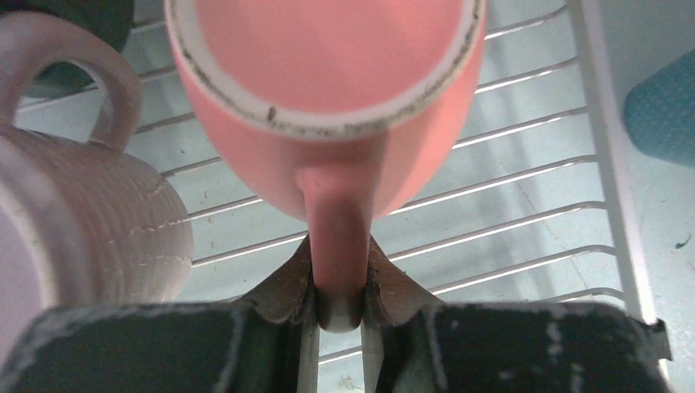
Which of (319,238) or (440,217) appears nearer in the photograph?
(319,238)

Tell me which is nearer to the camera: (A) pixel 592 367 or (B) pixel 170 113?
(A) pixel 592 367

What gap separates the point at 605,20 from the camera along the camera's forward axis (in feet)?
0.698

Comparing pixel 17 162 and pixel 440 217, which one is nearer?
pixel 17 162

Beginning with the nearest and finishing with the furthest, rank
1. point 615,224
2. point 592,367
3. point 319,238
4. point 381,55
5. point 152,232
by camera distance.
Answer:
point 592,367 < point 381,55 < point 319,238 < point 152,232 < point 615,224

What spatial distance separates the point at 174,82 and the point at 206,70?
6.80 inches

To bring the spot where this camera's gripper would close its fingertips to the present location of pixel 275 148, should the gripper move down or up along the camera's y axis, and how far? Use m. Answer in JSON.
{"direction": "up", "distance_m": 0.027}

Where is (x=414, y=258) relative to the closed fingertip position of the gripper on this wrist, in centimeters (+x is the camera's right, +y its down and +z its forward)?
(4.3, 2.1, 7.6)

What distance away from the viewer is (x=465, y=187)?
221 millimetres

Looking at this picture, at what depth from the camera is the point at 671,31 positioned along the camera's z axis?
214 mm

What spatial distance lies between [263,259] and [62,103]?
0.153 metres

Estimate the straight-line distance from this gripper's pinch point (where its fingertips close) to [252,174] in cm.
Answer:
7.3

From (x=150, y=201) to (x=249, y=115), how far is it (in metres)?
0.101

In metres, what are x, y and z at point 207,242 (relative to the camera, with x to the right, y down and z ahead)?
(-0.089, 0.028, 0.221)

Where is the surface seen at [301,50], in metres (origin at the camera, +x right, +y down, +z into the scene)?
(-0.009, -0.028, 0.066)

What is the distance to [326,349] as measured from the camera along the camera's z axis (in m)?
0.231

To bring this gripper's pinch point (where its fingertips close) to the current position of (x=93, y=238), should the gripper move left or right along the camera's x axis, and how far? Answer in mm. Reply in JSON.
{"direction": "left", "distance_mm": 71}

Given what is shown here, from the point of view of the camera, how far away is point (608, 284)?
0.231m

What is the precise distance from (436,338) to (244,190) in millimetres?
199

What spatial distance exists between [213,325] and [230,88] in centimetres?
4.6

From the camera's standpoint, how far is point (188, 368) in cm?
3.1

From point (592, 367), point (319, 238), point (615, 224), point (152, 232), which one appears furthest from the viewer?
point (615, 224)

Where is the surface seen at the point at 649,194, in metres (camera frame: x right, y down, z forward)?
(0.194, -0.002, 0.225)

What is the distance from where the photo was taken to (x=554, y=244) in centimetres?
22.7

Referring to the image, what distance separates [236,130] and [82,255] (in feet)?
0.209

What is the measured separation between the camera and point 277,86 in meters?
0.065

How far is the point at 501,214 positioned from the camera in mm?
224
